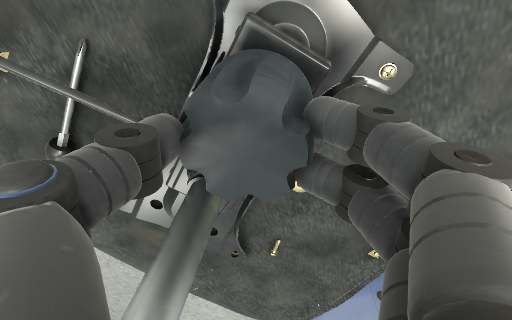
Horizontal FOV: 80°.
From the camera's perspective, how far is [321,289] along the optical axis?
39.5 centimetres

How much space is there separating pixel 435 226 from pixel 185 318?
1853 mm

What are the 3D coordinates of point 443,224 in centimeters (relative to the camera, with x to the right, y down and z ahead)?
(4.0, 1.4, 6.5)

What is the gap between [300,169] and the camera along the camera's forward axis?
15.2cm

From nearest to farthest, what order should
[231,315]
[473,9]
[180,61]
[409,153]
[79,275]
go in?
[79,275], [409,153], [473,9], [180,61], [231,315]

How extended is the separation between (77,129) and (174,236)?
0.639 feet

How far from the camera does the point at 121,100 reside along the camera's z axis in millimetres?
283

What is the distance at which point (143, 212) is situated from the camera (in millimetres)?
353

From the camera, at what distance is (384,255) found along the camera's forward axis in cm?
11.4

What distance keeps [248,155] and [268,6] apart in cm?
13.0

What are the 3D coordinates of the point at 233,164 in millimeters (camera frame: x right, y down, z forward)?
(-11, 2, 143)

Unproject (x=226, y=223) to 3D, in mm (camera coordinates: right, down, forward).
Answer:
(-33, 72, 342)

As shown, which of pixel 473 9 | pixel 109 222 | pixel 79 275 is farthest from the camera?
pixel 109 222

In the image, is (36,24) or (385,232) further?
(36,24)

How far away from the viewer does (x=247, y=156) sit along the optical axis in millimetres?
140

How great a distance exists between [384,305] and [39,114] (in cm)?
34.8

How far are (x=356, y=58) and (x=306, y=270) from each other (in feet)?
0.865

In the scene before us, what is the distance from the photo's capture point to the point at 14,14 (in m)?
0.253

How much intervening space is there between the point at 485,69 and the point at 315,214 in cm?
19.2

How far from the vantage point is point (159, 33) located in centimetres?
24.4

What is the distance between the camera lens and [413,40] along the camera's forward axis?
0.218 meters

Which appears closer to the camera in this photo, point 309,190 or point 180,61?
point 309,190

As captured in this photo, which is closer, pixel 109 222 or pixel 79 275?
pixel 79 275
